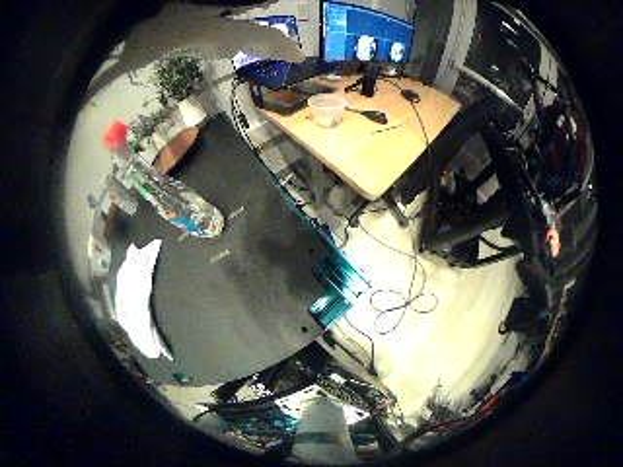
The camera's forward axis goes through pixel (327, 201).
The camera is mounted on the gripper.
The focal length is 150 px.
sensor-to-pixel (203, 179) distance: 12 in
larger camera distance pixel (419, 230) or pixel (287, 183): Pixel (287, 183)
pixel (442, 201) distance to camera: 37 in
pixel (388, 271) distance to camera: 36 in
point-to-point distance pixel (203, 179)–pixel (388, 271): 44 in
